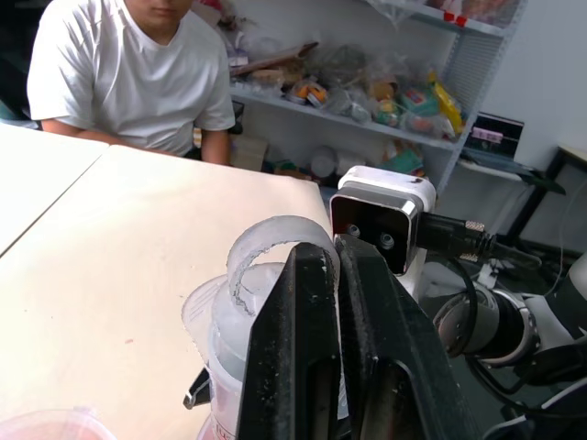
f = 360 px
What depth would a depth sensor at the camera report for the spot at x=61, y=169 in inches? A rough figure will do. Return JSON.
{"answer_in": 20}
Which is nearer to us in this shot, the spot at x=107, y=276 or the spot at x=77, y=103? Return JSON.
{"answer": "spot at x=107, y=276"}
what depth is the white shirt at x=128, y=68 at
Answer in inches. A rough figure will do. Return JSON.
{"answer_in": 33}
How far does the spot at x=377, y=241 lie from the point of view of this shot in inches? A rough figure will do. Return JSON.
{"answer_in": 8}
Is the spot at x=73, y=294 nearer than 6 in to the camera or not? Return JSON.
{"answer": false}
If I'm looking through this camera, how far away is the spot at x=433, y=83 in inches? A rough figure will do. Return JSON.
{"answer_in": 61}
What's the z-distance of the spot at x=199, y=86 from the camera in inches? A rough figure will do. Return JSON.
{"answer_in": 38}
